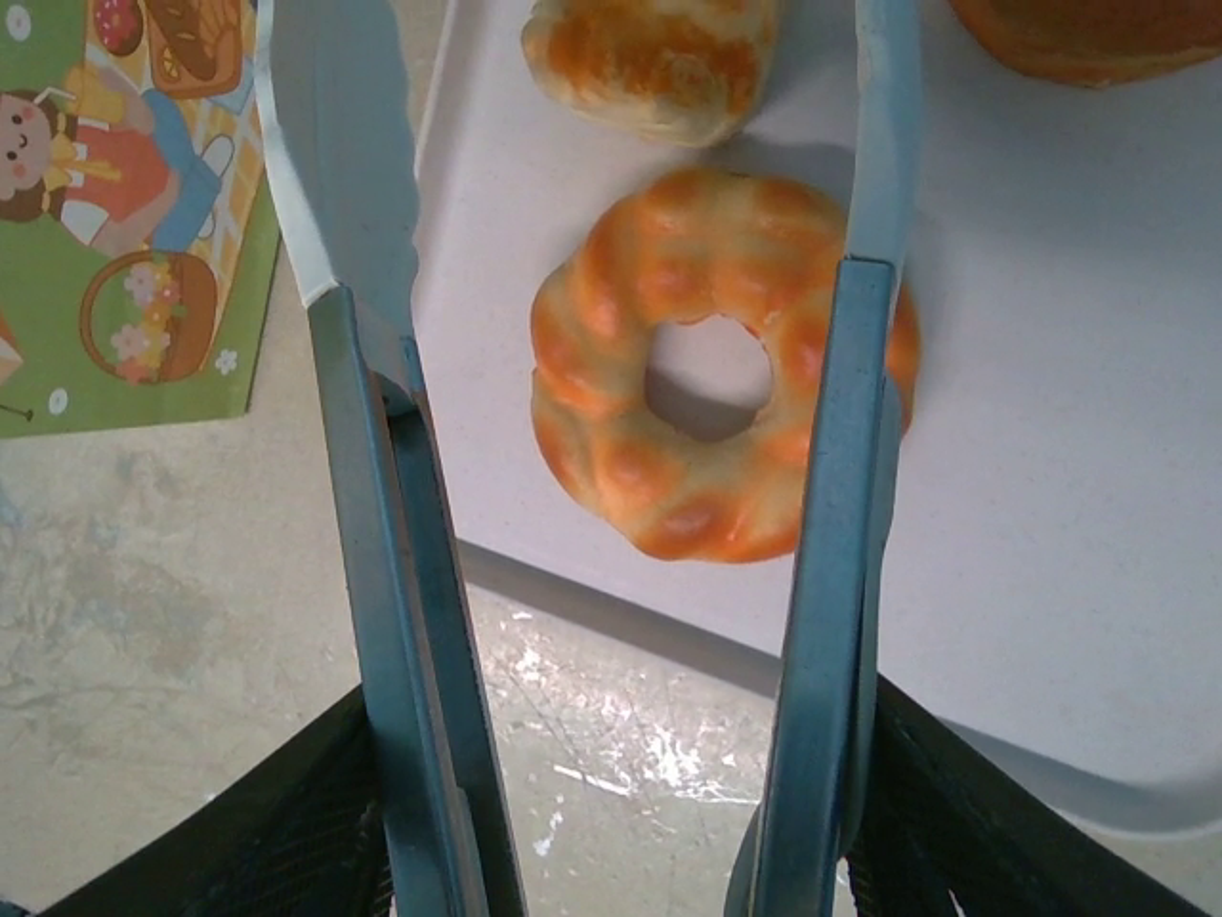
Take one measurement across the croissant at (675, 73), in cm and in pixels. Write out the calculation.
Real size ≈ 5.8 cm
Edges: (531, 73), (768, 73)
Size in the image = 768 − 531 = 237 px
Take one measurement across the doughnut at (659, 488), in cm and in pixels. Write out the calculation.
Real size ≈ 10.4 cm
Edges: (643, 553), (705, 166)
Size in the image = √((705 − 643)² + (553 − 166)²) = 392 px
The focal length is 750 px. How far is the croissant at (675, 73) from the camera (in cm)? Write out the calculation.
Distance = focal length × real size ÷ size in the image = 750 × 5.8 ÷ 237 = 18.4 cm
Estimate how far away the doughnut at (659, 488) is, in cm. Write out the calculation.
Distance = focal length × real size ÷ size in the image = 750 × 10.4 ÷ 392 = 19.9 cm
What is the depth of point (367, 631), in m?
0.082
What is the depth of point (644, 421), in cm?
20.6
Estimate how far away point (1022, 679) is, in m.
0.208
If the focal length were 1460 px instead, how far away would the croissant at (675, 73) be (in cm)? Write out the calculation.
Distance = focal length × real size ÷ size in the image = 1460 × 5.8 ÷ 237 = 35.7 cm
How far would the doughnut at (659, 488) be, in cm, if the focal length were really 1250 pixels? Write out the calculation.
Distance = focal length × real size ÷ size in the image = 1250 × 10.4 ÷ 392 = 33.2 cm
